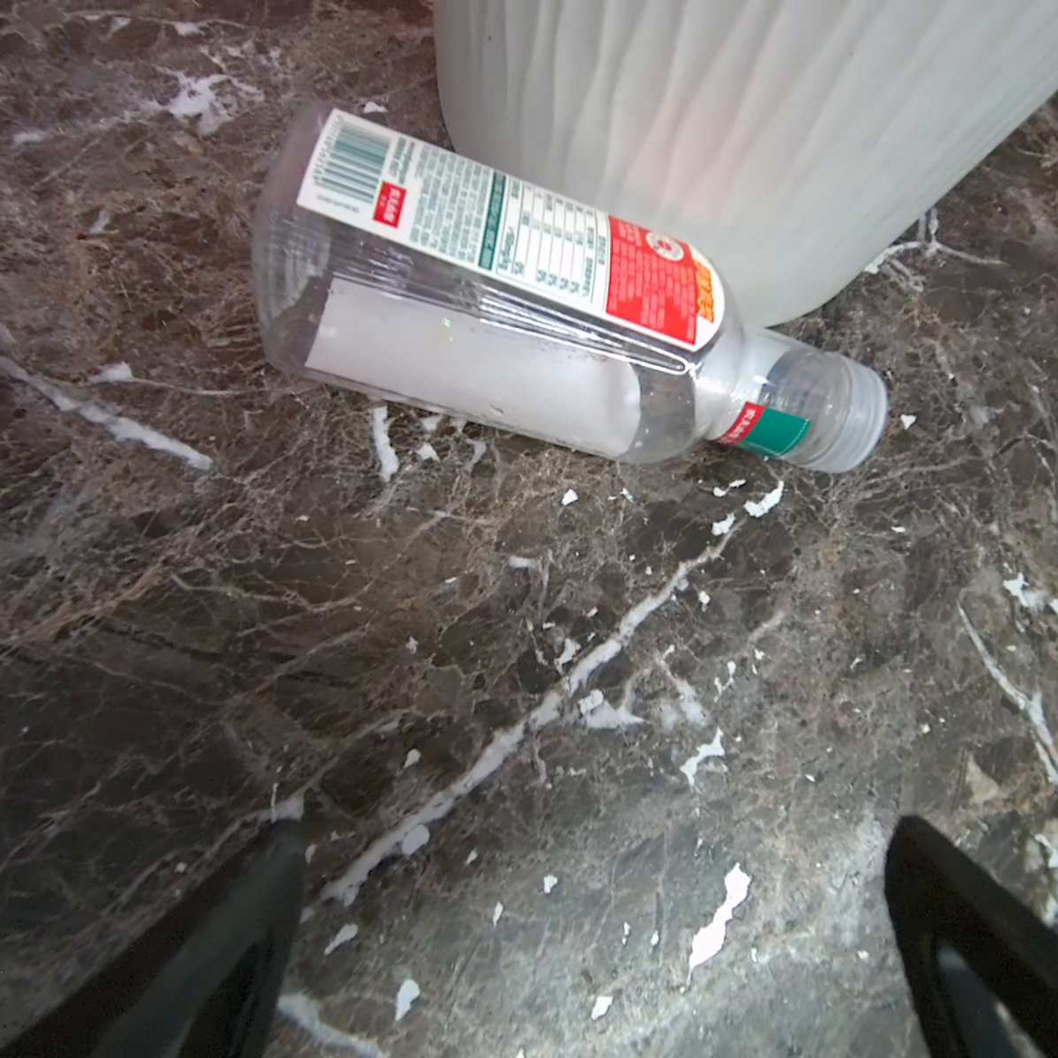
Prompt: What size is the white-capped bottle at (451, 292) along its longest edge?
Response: About 0.202 meters.

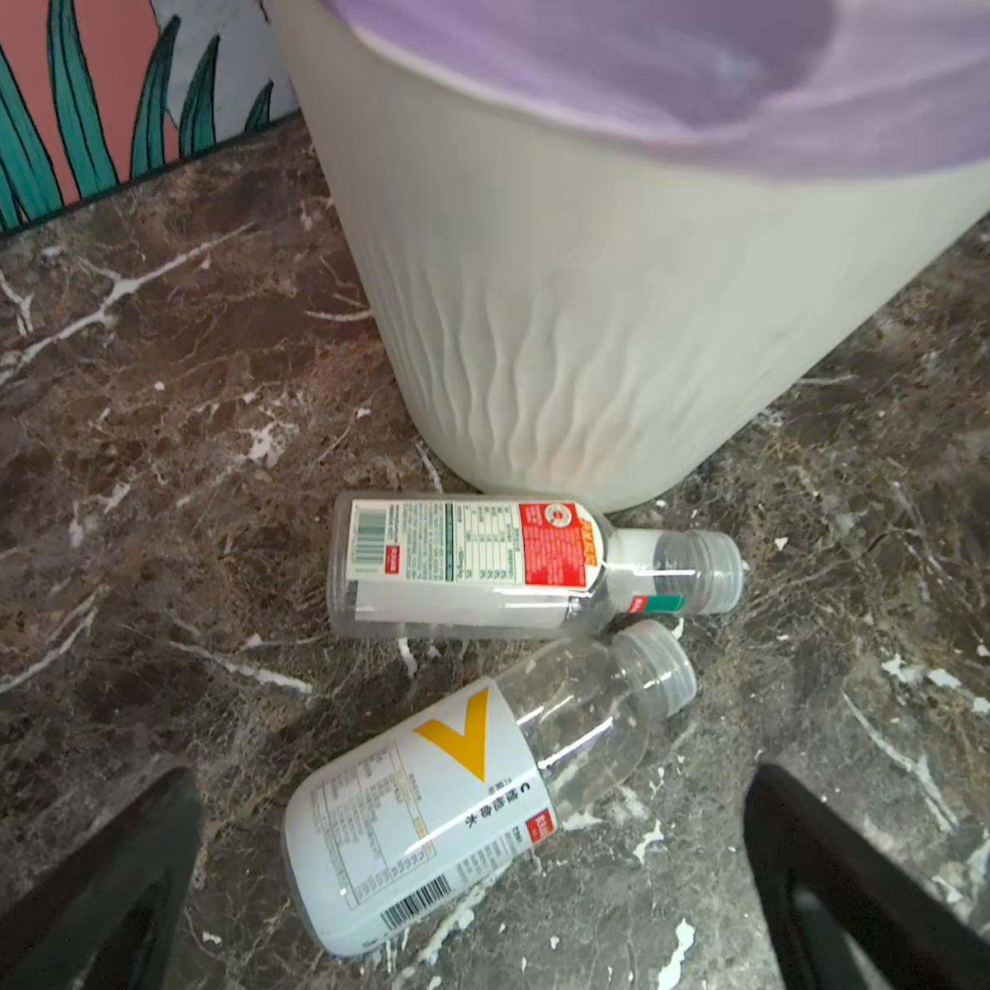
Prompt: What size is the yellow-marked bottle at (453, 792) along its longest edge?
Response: About 0.185 meters.

